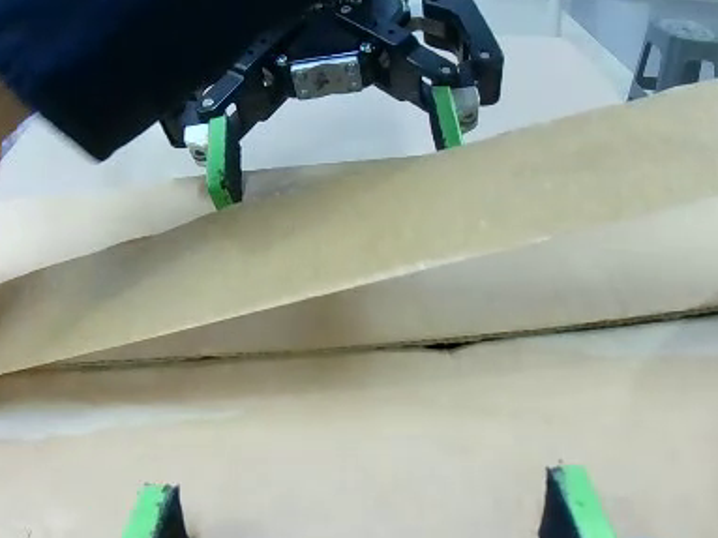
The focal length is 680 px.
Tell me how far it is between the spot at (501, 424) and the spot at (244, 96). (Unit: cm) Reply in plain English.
Just about 20 cm.
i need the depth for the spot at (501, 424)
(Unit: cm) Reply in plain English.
It's roughly 17 cm from the lens.
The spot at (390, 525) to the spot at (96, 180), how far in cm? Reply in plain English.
About 46 cm, straight-line.
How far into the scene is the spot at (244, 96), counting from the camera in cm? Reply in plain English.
I'd say 30 cm.
